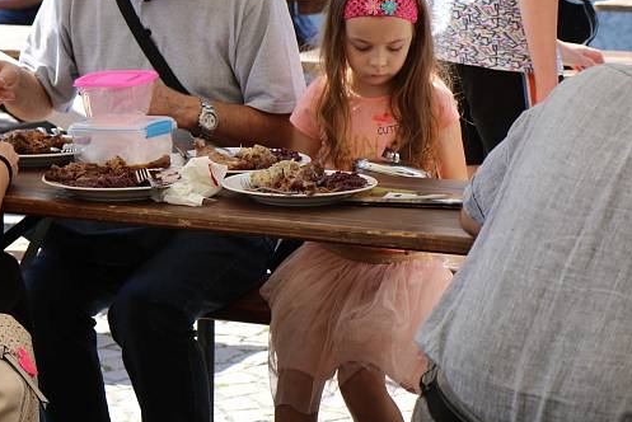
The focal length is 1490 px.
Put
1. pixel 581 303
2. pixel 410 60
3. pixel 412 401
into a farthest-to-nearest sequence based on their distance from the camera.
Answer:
pixel 412 401 > pixel 410 60 > pixel 581 303

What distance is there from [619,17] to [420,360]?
30.4 feet

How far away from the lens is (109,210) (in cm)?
324

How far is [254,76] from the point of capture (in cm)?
393

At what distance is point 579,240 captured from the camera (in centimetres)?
236

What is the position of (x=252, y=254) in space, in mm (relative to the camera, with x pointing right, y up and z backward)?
(-159, -110, -3738)

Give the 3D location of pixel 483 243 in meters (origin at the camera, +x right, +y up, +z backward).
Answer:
(0.29, -0.06, -2.55)

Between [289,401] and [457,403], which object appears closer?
[457,403]

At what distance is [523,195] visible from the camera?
2476 millimetres

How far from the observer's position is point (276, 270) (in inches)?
146

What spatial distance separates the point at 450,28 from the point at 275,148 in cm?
110

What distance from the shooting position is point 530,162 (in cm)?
251

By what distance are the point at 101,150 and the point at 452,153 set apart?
0.90 meters

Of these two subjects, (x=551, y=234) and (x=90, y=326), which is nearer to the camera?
(x=551, y=234)

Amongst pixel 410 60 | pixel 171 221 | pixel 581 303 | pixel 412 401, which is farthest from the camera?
pixel 412 401

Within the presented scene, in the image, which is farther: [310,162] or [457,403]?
[310,162]

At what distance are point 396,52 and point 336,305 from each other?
0.69 m

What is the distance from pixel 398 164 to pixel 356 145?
15 centimetres

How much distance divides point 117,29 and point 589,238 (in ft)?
6.66

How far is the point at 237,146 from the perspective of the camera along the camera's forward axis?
391 centimetres

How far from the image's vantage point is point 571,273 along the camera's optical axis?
2344mm

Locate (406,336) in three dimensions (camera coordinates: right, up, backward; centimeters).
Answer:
(21, -28, -340)

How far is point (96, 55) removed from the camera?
4.10m
